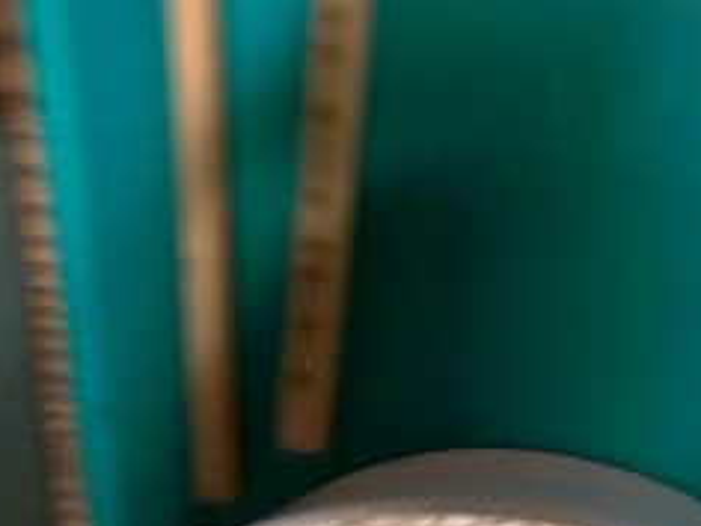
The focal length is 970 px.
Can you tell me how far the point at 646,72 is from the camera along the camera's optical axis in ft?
0.440

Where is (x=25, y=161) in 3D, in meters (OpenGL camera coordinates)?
(-0.054, 0.017, -0.155)

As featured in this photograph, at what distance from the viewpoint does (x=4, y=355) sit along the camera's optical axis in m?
0.151

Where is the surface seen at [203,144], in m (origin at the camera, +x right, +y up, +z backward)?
(-0.022, 0.017, -0.140)

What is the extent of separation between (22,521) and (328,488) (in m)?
0.054

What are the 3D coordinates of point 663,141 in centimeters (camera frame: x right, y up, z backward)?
(3.9, 1.5, -13.5)

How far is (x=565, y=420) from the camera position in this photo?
143mm

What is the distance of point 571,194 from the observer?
0.138 m

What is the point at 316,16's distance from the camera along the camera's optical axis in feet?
0.452

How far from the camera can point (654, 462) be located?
0.467 feet

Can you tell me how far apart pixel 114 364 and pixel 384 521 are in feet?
0.151

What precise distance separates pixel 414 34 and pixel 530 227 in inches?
1.20

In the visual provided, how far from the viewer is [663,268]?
0.138 meters

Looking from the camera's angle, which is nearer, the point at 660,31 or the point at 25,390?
the point at 660,31

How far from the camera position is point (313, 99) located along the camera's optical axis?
0.139m

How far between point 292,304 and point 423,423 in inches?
1.04

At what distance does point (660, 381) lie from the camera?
0.460 feet

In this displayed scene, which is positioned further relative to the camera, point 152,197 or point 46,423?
point 46,423

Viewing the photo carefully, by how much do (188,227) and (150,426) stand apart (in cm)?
3.2

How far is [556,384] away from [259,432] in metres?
0.044
